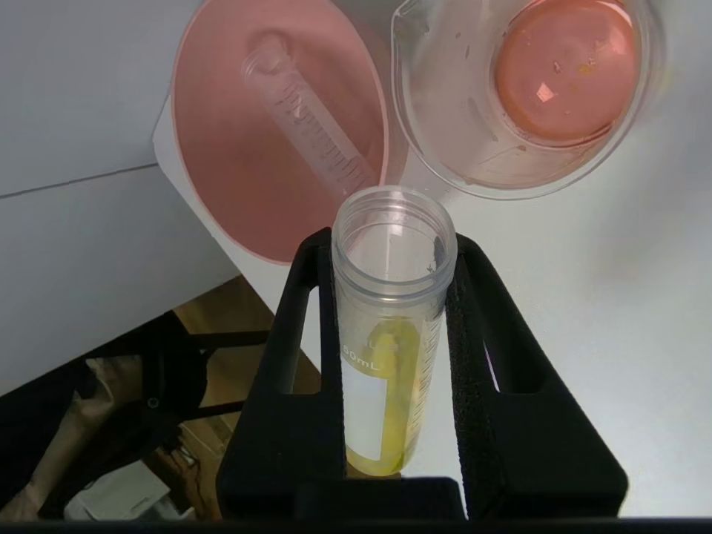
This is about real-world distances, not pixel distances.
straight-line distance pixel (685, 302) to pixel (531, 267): 7.7 centimeters.
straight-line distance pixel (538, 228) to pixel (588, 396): 10.7 centimeters.
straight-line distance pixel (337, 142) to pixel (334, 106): 4.4 centimeters.
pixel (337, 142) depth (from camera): 27.1 centimeters.
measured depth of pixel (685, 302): 24.3 centimeters.
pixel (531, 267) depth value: 28.1 centimeters.
